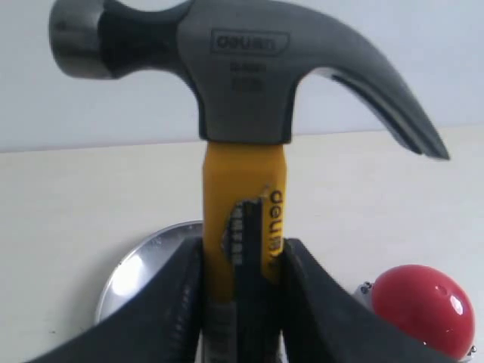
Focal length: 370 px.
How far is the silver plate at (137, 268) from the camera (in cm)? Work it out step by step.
Actual size ≈ 12.0 cm
Opposite edges: (97, 305), (190, 221)
Apparent size = √((190 − 97)² + (305 − 221)²) = 125 px
Depth = focal length × actual size ÷ apparent size = 370 × 12.0 ÷ 125 = 35.5 cm
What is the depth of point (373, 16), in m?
0.470
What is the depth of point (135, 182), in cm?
45.9
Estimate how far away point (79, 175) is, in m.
0.452
